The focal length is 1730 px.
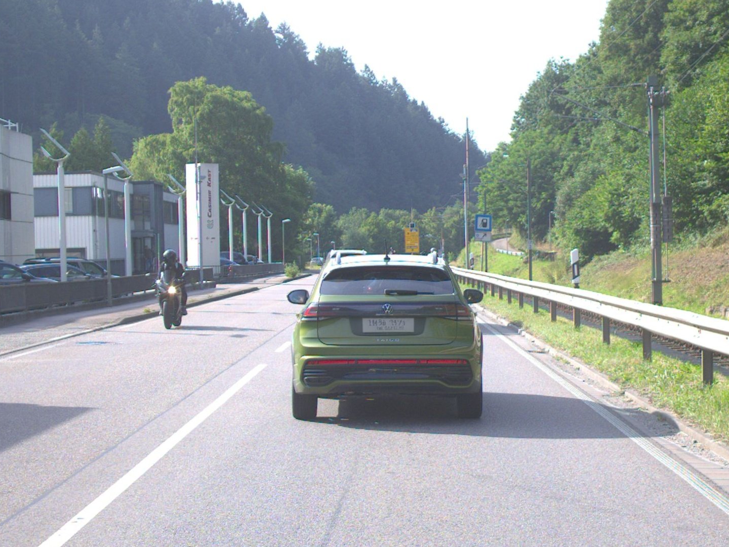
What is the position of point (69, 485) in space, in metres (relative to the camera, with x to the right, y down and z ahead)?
(-1.94, 1.39, 11.45)

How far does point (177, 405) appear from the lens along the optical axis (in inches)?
690

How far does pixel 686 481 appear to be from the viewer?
11642 mm

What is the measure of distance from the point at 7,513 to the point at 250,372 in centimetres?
1186

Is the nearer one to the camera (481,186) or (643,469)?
(643,469)

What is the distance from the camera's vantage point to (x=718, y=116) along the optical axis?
257ft

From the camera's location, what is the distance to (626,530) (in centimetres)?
954

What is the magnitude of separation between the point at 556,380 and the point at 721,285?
133 feet

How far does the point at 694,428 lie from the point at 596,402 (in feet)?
10.1

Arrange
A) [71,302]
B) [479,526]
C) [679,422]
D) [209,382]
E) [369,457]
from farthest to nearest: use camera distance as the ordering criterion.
[71,302] > [209,382] > [679,422] > [369,457] > [479,526]

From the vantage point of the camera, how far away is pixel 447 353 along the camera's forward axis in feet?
47.6

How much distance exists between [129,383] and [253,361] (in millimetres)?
4370

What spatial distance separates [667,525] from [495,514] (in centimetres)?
102

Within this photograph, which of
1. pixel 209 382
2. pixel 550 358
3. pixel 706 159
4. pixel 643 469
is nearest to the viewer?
pixel 643 469

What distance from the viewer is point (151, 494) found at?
11041 mm

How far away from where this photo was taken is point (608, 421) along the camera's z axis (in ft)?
52.0

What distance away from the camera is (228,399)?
18138 mm

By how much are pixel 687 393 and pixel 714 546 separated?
800 cm

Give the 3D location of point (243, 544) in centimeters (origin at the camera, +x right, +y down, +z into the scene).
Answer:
(-65, 144, 930)

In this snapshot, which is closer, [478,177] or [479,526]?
[479,526]

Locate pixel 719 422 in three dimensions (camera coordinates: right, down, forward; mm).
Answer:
(2900, 1208, 14104)

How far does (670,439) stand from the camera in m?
14.3

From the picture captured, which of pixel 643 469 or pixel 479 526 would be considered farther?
pixel 643 469
